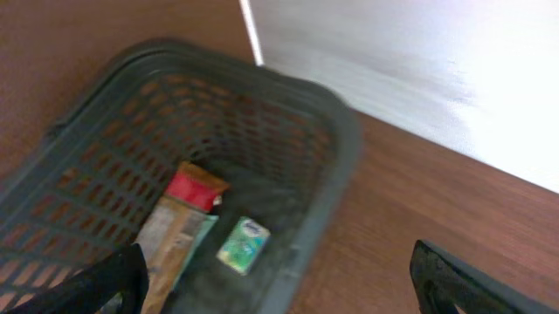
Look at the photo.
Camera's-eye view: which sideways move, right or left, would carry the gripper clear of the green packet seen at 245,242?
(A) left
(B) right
B

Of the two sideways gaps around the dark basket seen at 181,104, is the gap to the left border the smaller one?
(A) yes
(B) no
A

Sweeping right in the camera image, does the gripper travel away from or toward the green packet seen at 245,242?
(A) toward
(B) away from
B

